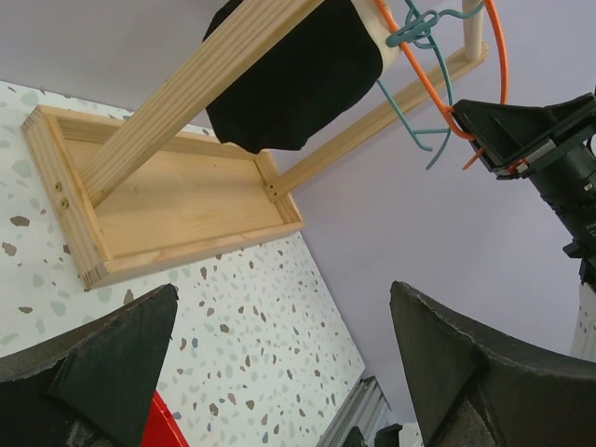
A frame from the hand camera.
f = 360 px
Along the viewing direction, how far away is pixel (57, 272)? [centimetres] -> About 43.2 centimetres
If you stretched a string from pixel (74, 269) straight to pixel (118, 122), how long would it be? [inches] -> About 9.4 inches
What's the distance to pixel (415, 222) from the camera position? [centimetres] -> About 88.8 centimetres
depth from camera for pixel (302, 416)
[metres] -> About 0.672 metres
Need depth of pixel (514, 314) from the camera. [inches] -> About 32.0 inches
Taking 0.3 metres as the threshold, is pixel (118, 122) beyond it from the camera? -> Yes
